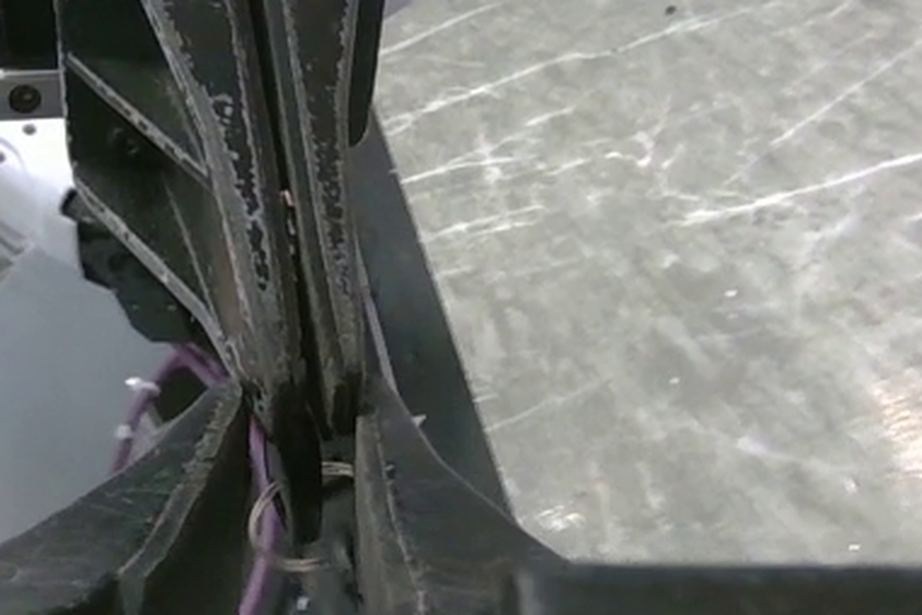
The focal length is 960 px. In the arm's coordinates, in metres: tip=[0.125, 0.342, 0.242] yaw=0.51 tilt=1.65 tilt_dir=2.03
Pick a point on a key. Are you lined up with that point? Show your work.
Key: at (306, 490)
Where the gripper would land if lowered vertically: (302, 396)
Error right in the picture ≈ 0.001 m
Error up in the picture ≈ -0.017 m
Picture right, in the arm's axes = (cos(yaw), sin(yaw)) = (cos(0.51), sin(0.51)) = (0.873, 0.488)
Picture up, in the arm's axes = (-sin(yaw), cos(yaw)) = (-0.488, 0.873)
Move = error right × picture right + error up × picture up = 0.001 × (0.873, 0.488) + (-0.017) × (-0.488, 0.873) = (0.009, -0.014) m
New position = tip + move = (0.125, 0.342) + (0.009, -0.014) = (0.134, 0.328) m
Length of the move = √(0.009² + (-0.014)²) = 0.017 m
Lined up (within 0.02 m)? 0.017 < 0.02, so yes
